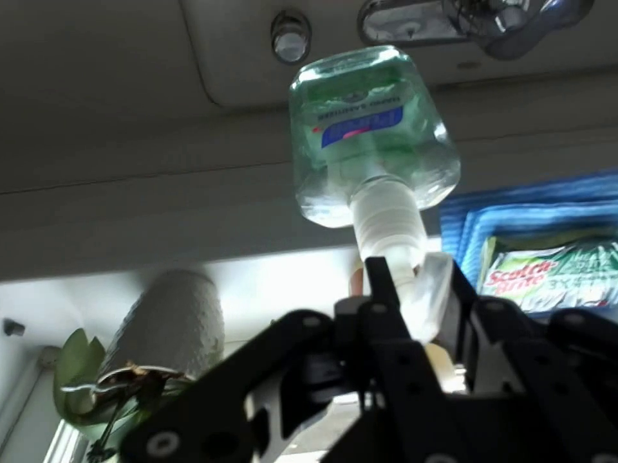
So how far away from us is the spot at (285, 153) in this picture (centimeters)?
54.0

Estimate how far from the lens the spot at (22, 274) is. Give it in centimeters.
40.1

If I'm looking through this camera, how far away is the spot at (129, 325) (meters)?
0.339

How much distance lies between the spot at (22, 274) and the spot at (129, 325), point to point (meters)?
0.131

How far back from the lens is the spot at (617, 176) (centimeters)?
35.7

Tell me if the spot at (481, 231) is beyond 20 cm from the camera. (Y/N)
Y

